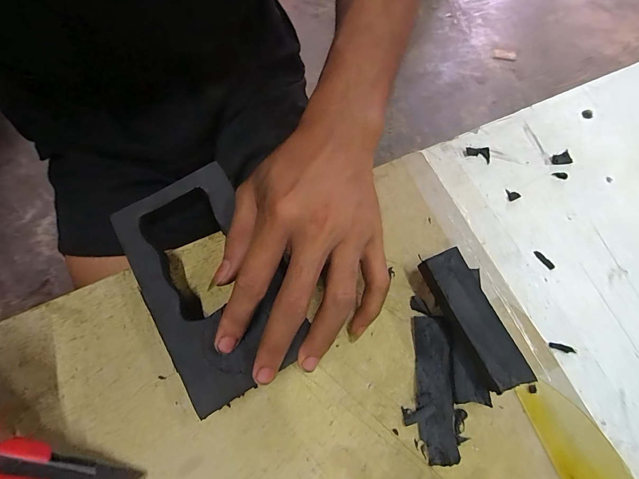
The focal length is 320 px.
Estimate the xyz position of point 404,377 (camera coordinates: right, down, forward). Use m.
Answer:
(0.054, 0.087, 0.205)

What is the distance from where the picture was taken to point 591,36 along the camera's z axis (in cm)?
120.7

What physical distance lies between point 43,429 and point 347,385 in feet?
0.62

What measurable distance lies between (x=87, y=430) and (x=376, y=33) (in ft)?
1.08

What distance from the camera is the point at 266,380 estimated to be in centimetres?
17.9

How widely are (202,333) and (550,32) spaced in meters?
1.71

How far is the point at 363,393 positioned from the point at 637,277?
0.672 feet

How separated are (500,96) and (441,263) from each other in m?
1.22

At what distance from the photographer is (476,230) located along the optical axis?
237 mm

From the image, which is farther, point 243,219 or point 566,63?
point 566,63

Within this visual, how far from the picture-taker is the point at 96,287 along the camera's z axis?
22.4cm

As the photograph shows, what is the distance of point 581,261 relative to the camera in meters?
0.23

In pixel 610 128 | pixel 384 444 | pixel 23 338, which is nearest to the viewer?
pixel 384 444

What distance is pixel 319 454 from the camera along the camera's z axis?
0.19 metres

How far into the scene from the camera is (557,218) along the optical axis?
24.1 centimetres

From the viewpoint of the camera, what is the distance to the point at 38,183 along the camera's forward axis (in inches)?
42.53

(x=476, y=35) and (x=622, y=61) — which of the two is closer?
(x=622, y=61)

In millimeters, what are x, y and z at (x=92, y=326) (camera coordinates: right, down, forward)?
(-152, 58, 217)

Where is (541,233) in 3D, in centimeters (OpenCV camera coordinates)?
(16.1, -0.4, 23.6)

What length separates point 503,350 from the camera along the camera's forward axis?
17.9 centimetres

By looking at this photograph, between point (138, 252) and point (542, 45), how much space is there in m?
1.64

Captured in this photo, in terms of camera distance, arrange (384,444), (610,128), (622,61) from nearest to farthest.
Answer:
(384,444), (610,128), (622,61)
